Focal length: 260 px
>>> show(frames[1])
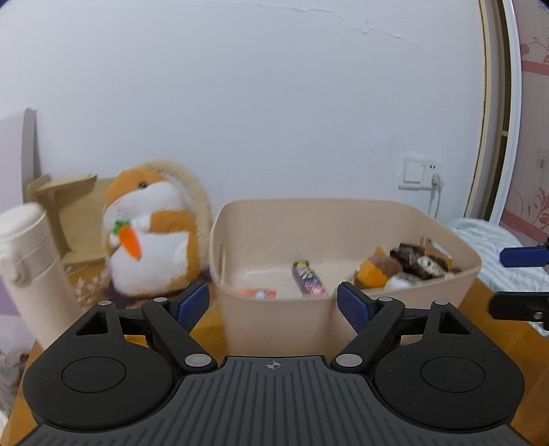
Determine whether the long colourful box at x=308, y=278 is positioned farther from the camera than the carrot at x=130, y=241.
yep
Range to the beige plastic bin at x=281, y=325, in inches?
Approximately 7.3 inches.
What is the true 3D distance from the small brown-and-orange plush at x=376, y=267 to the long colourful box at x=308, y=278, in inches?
About 3.6 inches, straight-line.
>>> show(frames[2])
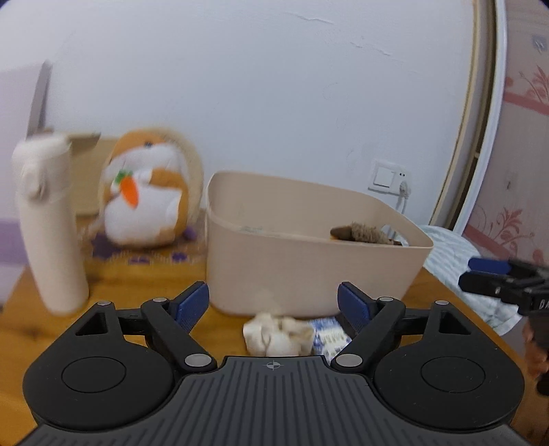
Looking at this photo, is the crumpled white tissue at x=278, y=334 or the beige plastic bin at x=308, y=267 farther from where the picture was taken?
The beige plastic bin.
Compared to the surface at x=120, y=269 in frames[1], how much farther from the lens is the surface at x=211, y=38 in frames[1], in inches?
Estimated 2.6 inches.
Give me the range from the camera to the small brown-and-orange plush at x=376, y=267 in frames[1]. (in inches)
Looks like 11.8 inches.
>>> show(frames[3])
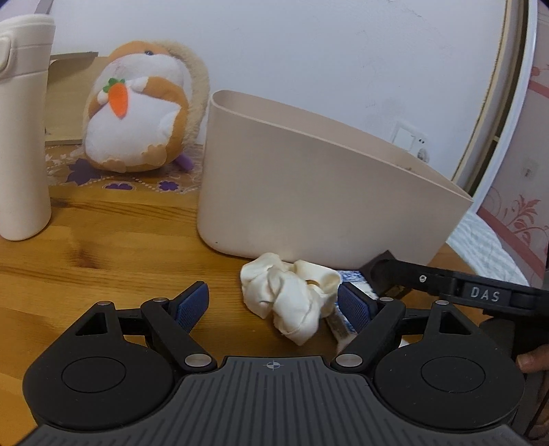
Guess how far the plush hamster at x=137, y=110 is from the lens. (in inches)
Approximately 8.8 inches.
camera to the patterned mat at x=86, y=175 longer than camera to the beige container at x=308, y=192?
yep
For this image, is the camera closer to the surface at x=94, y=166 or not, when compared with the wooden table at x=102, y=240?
nope
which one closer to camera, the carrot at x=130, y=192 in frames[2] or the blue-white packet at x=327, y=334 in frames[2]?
The blue-white packet sits closer.
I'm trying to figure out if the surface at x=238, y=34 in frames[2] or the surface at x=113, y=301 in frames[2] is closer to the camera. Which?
The surface at x=113, y=301 in frames[2] is nearer the lens.
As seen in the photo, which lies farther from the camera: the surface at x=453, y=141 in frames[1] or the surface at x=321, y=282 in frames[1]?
The surface at x=453, y=141 in frames[1] is more distant.
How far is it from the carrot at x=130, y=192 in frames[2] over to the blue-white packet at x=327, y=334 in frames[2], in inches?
They're about 11.6 inches apart.
